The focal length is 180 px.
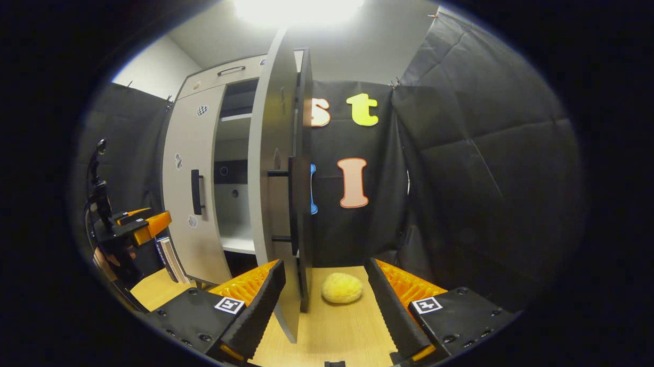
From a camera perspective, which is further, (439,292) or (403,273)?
(403,273)

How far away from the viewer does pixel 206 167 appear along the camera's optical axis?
1.228ft

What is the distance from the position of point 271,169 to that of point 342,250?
87.0 cm

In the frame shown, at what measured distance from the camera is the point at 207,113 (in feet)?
1.213

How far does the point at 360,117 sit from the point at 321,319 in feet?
3.690

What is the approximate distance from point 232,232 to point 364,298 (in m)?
0.584

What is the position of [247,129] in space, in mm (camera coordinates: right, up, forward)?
(-265, 206, 502)

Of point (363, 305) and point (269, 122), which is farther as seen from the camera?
point (363, 305)

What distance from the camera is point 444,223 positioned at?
1.709 feet

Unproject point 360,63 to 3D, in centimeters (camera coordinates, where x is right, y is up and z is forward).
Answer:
(24.7, 102.5, 96.7)

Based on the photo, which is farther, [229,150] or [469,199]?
[229,150]

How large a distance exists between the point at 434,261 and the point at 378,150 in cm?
72.0

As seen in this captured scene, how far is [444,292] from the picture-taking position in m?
0.059

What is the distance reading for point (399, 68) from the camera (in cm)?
95.7

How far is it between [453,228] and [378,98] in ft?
3.056

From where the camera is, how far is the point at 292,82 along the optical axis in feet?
1.060

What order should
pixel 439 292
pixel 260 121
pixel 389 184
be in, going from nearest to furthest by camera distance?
pixel 439 292
pixel 260 121
pixel 389 184

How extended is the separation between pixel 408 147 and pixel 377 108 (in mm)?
360

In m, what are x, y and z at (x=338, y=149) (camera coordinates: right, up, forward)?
(0.062, 0.212, 0.930)

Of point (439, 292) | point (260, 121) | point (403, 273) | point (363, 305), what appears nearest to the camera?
point (439, 292)

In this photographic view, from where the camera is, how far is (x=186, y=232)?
0.377 meters

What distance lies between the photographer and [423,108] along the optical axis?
1.858ft

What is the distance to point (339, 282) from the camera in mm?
546
